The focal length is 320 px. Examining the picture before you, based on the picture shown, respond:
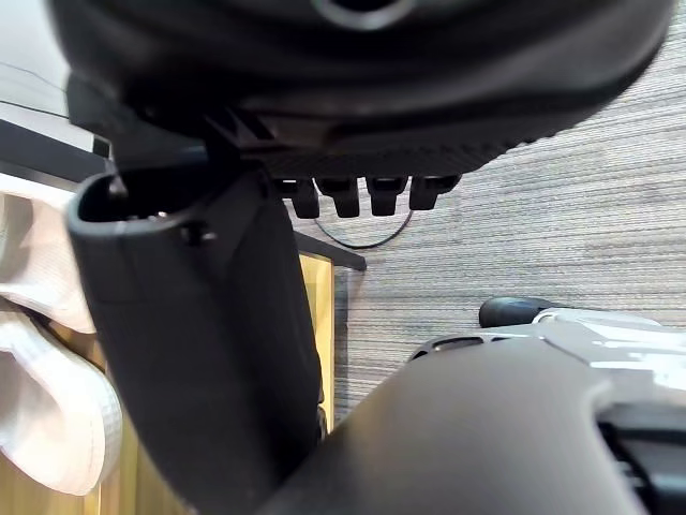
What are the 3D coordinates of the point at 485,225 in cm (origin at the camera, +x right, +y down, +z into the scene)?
(22.2, -6.3, 53.0)

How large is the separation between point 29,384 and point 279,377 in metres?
0.26

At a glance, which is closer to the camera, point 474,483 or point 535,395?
point 474,483

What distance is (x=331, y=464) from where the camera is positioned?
0.213ft

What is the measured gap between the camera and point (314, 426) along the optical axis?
7.4 cm

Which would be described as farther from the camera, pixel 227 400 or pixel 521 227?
pixel 521 227

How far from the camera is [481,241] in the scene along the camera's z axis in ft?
1.74

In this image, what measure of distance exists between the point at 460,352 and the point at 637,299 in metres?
0.49

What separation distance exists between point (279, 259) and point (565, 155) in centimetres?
57.6

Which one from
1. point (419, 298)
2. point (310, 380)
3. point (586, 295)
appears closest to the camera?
point (310, 380)

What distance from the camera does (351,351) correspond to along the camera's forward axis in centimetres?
60.6

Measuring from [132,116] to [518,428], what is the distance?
3.45 inches

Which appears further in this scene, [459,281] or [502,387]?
[459,281]

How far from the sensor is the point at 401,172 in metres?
0.07

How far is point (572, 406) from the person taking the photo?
0.07 m

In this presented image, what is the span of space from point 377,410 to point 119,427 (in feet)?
0.67

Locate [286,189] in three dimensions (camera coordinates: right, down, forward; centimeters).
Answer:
(-1.7, -1.9, 8.3)

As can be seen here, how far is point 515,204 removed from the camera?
20.25 inches

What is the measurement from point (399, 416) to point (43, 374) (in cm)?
23.7

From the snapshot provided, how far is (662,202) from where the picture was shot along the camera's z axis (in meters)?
0.44

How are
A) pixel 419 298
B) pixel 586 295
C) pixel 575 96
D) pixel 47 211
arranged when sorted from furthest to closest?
pixel 419 298 → pixel 586 295 → pixel 47 211 → pixel 575 96

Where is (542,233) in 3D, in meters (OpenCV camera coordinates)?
(0.296, -0.047, 0.493)

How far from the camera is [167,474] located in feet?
0.20
